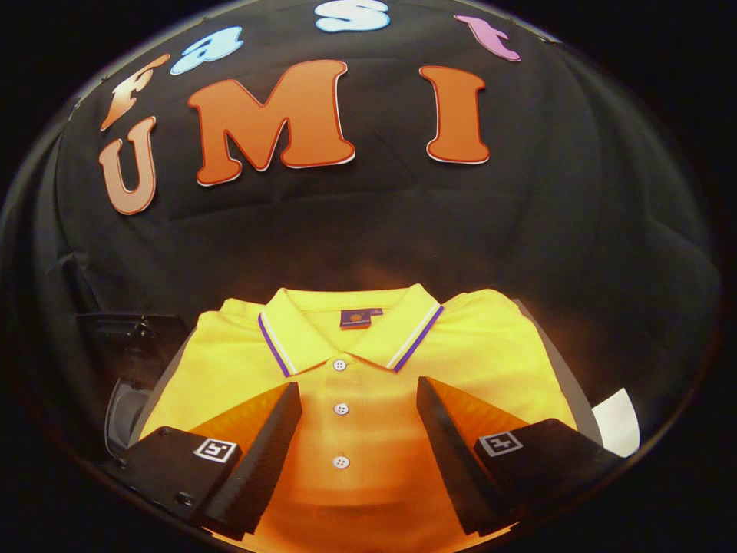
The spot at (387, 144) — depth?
49.8 centimeters.
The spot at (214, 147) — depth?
43.0 centimeters.
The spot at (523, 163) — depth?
53.9 centimeters.
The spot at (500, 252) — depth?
68.3 centimeters.
